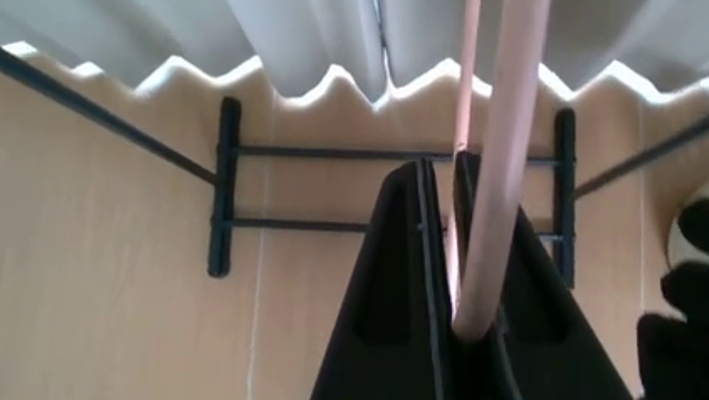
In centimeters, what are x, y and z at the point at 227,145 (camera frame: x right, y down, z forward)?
(-28.6, -12.6, 127.6)

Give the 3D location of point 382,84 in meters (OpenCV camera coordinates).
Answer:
(0.062, -0.252, 1.192)

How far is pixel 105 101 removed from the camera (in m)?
1.358

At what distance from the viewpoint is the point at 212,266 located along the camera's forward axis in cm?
124.8

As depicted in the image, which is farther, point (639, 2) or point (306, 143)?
point (306, 143)

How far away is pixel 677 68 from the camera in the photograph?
3.585 ft

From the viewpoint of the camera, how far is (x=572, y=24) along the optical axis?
38.47 inches

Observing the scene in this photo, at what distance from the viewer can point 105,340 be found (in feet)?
4.166

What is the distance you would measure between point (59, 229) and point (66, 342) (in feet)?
0.843

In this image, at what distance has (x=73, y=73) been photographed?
138.2cm

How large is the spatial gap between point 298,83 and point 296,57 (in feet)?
0.337

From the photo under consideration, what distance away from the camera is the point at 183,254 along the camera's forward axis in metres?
1.280

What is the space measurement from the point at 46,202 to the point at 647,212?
1.382m

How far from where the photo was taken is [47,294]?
1299 mm

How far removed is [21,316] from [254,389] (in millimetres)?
562

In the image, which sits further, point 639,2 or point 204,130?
point 204,130

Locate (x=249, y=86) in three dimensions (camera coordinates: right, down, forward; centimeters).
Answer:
(-24.5, -27.0, 132.0)

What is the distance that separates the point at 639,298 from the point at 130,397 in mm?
1140

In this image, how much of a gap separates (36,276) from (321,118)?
2.451 ft

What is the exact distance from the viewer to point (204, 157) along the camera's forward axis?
4.292 ft
